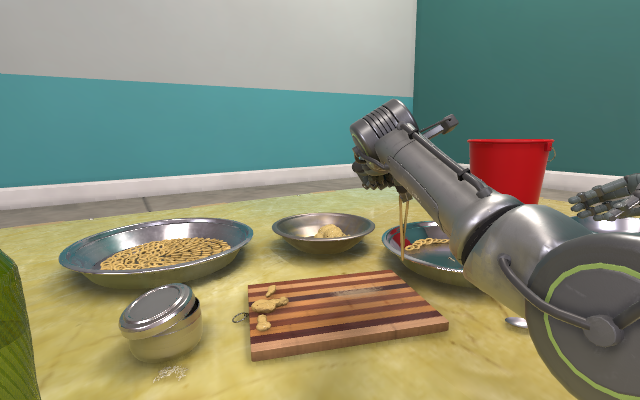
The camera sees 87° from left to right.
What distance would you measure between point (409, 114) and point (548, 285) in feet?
0.890

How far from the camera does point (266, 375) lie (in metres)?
0.459

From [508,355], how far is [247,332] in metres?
0.401

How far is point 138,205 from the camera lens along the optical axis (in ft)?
5.261

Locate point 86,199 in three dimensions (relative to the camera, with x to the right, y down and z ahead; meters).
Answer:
(-1.174, -0.003, 1.697)

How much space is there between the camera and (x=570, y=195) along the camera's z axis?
5.591 feet

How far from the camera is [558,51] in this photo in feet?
5.939

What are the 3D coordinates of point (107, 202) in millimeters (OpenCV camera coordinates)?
(-1062, 12, 1687)

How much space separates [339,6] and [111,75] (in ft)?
4.810

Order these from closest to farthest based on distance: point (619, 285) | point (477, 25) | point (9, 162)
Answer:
1. point (619, 285)
2. point (9, 162)
3. point (477, 25)

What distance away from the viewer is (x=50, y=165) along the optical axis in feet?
5.294

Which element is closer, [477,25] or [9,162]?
[9,162]

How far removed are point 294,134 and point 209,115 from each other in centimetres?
55.4

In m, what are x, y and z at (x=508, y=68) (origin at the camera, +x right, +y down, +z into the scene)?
(1.143, -0.797, 2.046)

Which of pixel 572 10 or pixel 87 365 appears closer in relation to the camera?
pixel 87 365

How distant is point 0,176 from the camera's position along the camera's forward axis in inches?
60.19

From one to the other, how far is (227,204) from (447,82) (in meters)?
1.810

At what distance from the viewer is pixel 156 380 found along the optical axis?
45.2 centimetres

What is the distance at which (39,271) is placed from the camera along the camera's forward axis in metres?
0.827

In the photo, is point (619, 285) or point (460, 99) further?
point (460, 99)

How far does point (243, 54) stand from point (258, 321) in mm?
1817

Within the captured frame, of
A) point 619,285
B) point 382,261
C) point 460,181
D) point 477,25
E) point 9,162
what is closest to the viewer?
point 619,285

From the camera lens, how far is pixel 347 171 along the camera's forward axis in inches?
97.92
